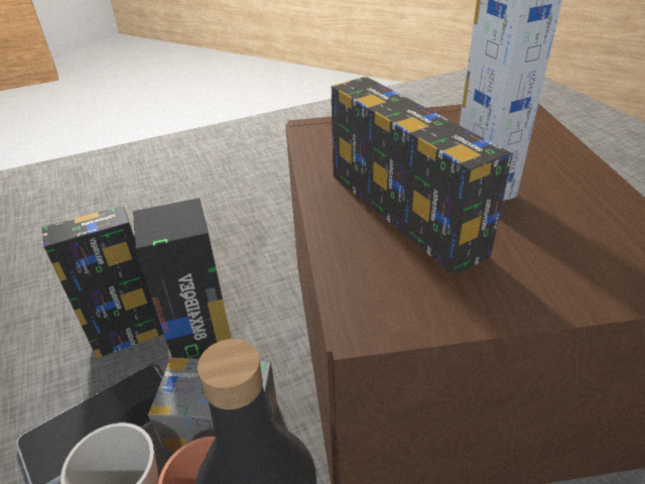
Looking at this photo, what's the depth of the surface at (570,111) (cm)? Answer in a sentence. Measured from the camera, the surface at (570,111) is 113.7 centimetres away.
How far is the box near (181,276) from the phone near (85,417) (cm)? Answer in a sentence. The distance of the box near (181,276) from the phone near (85,417) is about 19.9 centimetres.
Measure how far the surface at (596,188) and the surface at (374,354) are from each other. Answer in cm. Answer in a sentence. The distance of the surface at (596,188) from the surface at (374,354) is about 29.6 centimetres.
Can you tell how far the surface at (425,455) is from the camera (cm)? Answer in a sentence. The distance from the camera to the surface at (425,455) comes out to 43.9 centimetres.
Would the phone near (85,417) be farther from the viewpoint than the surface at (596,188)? Yes
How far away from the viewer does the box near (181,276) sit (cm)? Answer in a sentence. The distance from the camera to the box near (181,276) comes out to 53.2 centimetres.
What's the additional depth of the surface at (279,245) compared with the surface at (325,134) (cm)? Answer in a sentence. Along the optical axis, the surface at (279,245) is offset behind the surface at (325,134) by 20.7 centimetres.
